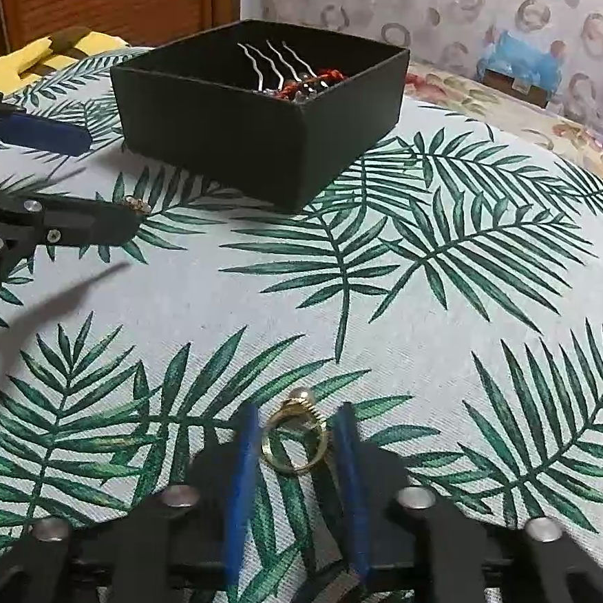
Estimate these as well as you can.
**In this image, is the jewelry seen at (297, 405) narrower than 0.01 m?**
No

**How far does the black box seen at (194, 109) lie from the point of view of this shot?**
I'd estimate 0.182 m.

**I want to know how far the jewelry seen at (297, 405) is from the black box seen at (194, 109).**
About 0.143 m, straight-line.

